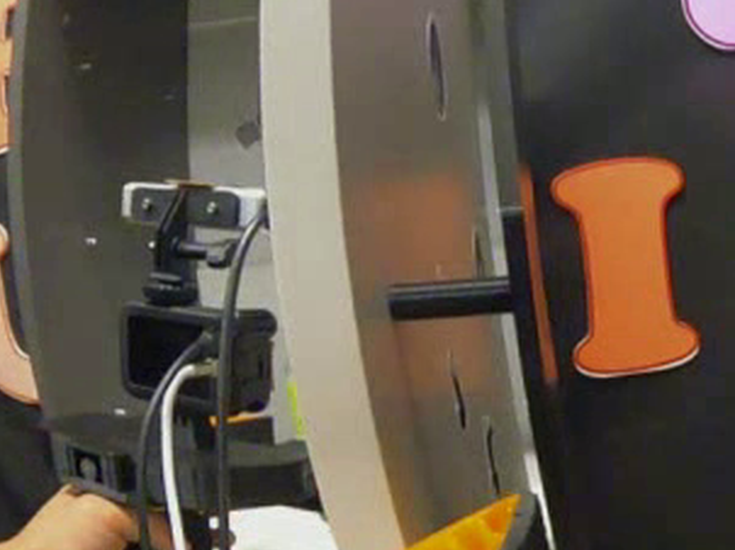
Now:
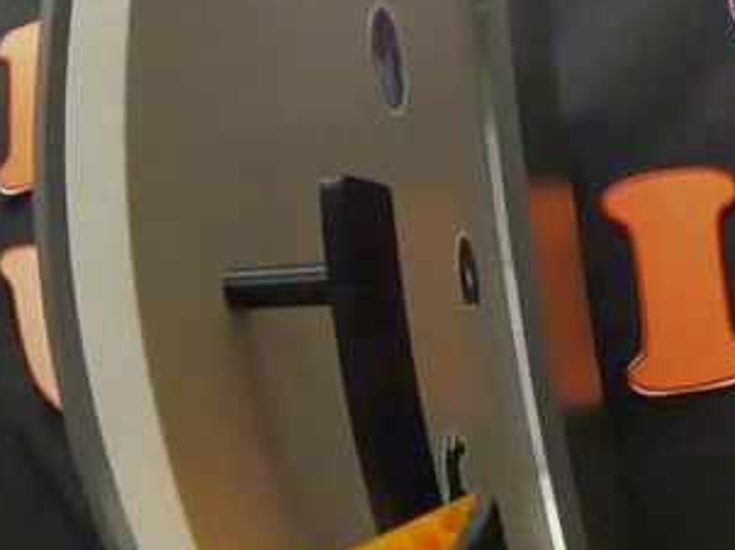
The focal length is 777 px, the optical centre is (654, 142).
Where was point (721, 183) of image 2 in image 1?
[667, 174]
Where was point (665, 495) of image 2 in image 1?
[615, 473]
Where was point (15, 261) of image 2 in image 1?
out of view
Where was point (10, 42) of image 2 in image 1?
out of view
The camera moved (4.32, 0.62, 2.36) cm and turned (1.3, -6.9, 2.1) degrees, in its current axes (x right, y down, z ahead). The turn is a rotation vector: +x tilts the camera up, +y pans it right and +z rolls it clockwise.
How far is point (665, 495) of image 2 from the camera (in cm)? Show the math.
Match in image 1: (615, 473)
Lens distortion: too large to triangulate
Depth ≈ 67.8 cm
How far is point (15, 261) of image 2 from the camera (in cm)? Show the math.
Match in image 1: out of view, so can't triangulate
Depth ≈ 75.0 cm
